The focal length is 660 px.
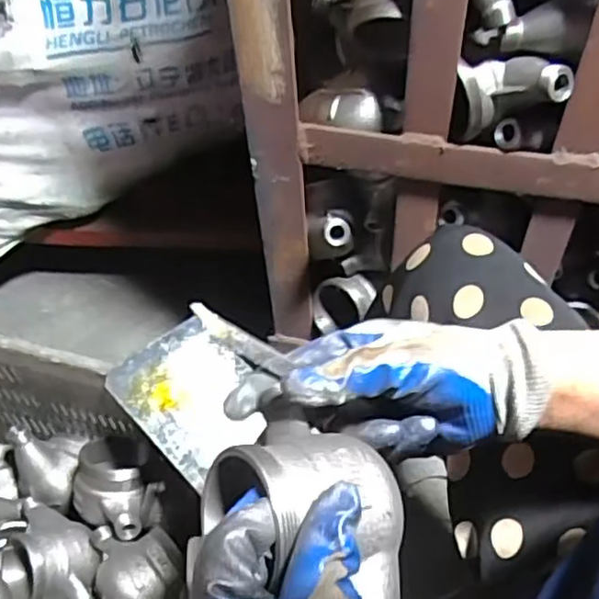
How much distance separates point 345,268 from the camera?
787 mm

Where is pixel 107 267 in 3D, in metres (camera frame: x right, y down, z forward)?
(-0.310, -0.045, 1.116)

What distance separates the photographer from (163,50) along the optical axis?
874 millimetres

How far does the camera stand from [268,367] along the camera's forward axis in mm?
377

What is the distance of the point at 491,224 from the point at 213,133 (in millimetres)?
470

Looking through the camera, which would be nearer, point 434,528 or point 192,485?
point 192,485

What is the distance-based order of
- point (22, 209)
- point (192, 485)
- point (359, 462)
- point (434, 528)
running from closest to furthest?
point (359, 462) → point (192, 485) → point (434, 528) → point (22, 209)

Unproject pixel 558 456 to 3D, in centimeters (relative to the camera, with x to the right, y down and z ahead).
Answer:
(17.7, 10.8, 43.6)

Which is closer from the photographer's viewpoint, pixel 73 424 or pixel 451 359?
pixel 451 359

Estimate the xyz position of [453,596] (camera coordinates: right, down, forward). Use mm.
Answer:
(184, 355, 745)

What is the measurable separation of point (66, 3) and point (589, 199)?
1.939 feet

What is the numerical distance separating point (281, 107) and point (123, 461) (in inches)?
16.59

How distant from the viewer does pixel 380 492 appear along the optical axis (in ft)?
1.002

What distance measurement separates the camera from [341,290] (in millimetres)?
783

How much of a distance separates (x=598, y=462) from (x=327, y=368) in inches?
8.57

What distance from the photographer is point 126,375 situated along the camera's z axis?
0.674m

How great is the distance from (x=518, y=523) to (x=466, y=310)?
0.159 m

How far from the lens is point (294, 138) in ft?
2.089

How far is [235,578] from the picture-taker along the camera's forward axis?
252 millimetres

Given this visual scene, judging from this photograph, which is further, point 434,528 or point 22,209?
point 22,209

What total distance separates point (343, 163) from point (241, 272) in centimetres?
44.0

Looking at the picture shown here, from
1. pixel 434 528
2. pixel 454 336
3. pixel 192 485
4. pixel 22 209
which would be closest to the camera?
pixel 454 336

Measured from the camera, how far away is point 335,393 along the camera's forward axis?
1.078ft
